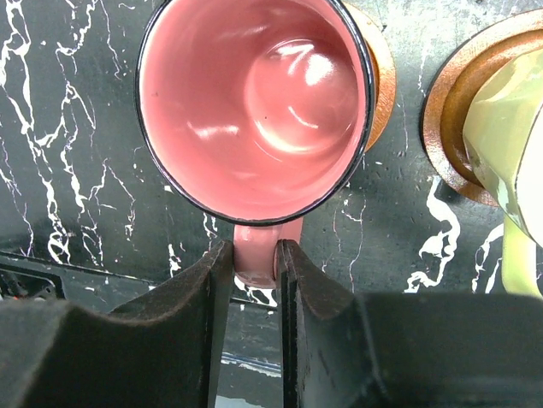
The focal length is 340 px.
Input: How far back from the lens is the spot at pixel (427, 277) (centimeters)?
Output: The spot at pixel (427, 277) has a depth from the camera of 24.8cm.
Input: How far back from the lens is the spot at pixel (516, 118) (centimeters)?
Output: The spot at pixel (516, 118) has a depth from the camera of 11.0cm.
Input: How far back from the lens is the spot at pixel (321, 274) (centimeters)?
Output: The spot at pixel (321, 274) has a depth from the camera of 9.9cm.
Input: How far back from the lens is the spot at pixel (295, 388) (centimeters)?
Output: The spot at pixel (295, 388) has a depth from the camera of 7.9cm.
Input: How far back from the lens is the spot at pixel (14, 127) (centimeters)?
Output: The spot at pixel (14, 127) has a depth from the camera of 30.5cm.
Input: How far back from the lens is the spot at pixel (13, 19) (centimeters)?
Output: The spot at pixel (13, 19) has a depth from the camera of 26.9cm.
